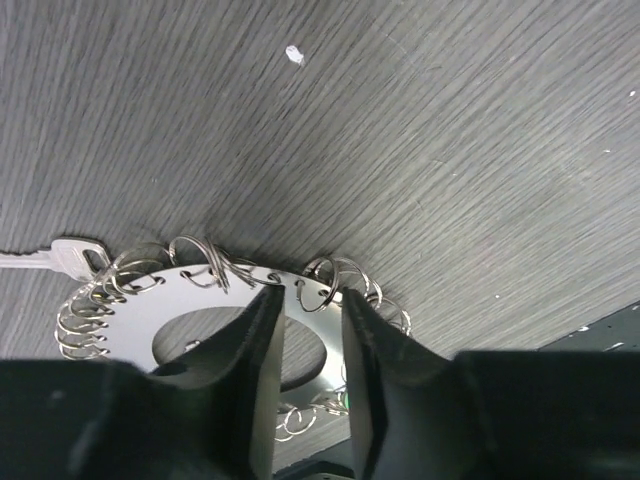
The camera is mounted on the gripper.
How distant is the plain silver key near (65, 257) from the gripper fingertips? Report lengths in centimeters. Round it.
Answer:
The fingertips are 10 cm from the plain silver key near (65, 257).
